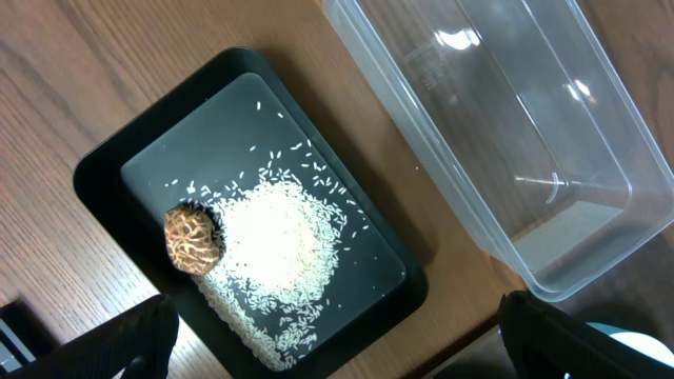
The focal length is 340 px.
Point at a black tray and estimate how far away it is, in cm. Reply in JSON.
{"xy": [183, 143], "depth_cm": 31.3}
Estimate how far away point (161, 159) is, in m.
0.31
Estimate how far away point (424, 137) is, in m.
0.26
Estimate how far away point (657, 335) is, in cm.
35.9
